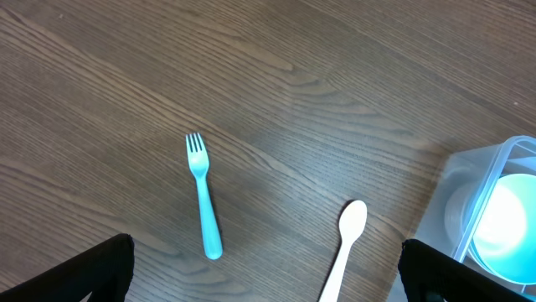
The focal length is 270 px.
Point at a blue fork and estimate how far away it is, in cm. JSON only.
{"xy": [198, 156], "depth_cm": 34.4}
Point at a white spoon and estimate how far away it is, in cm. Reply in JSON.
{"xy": [353, 221], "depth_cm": 34.6}
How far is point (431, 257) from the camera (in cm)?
7.8
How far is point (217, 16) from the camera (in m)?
0.368
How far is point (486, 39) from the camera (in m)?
0.384
